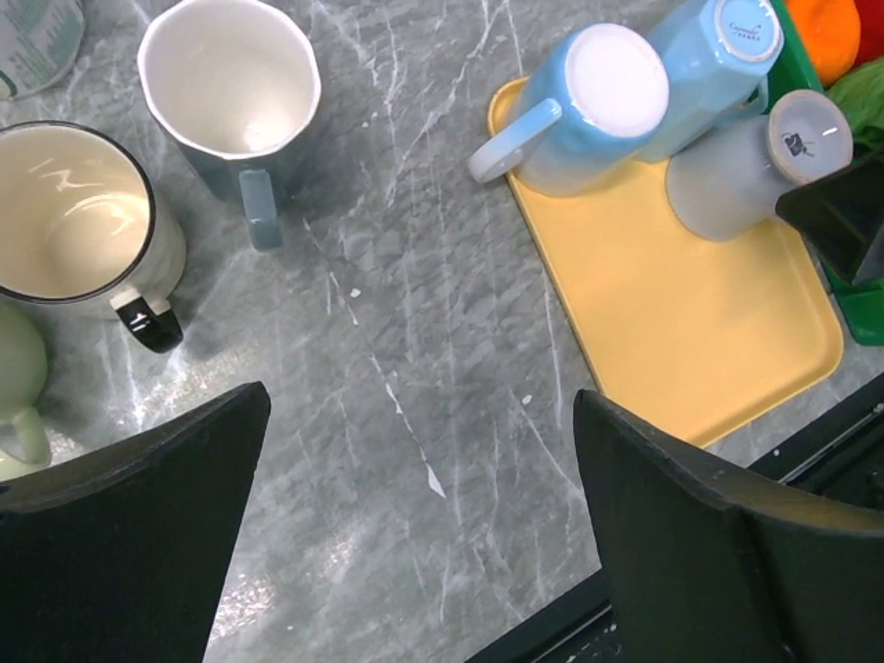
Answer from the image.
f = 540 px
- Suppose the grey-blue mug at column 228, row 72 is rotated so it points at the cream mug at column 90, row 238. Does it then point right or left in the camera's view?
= left
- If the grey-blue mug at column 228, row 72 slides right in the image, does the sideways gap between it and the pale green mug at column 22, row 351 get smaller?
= no
